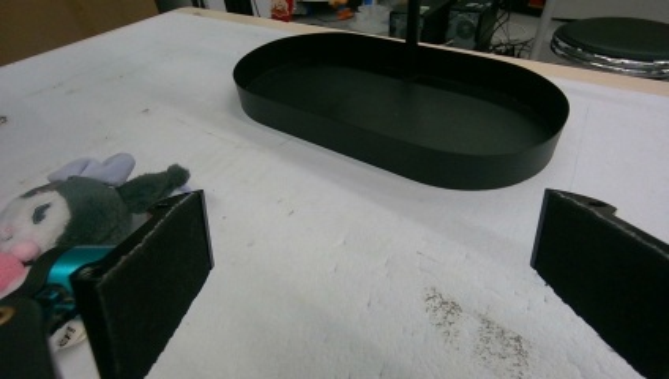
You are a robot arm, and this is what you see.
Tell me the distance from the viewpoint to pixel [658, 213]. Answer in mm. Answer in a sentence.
Pixel [658, 213] lies at roughly 201 mm from the camera.

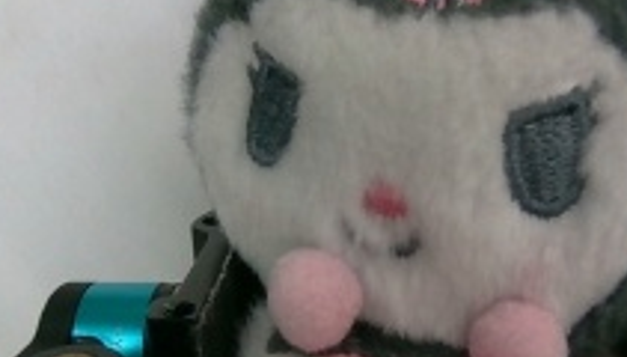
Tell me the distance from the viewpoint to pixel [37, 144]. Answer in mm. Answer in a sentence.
Pixel [37, 144] lies at roughly 143 mm from the camera.

